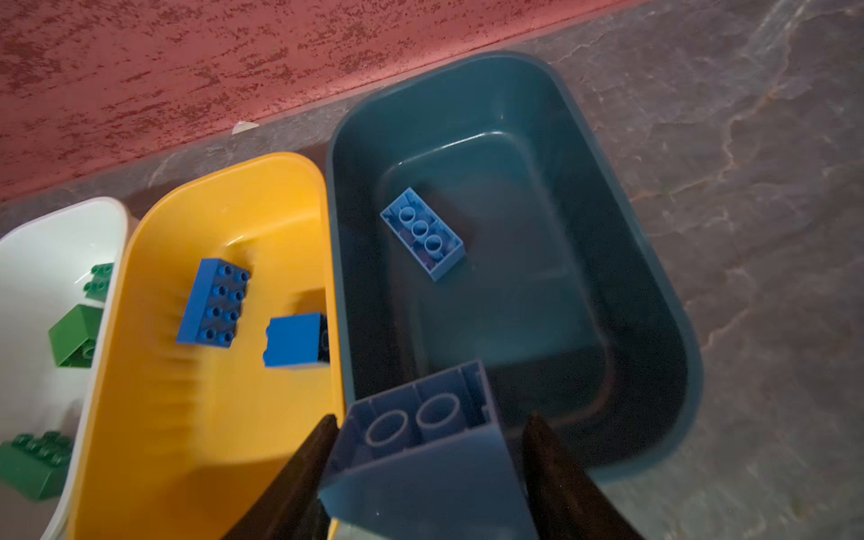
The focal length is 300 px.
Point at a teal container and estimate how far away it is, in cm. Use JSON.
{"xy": [556, 302], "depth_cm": 20.7}
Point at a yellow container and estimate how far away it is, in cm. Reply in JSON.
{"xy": [202, 420], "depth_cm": 23.3}
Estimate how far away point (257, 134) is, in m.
0.340
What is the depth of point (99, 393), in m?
0.190
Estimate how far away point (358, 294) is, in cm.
19.4
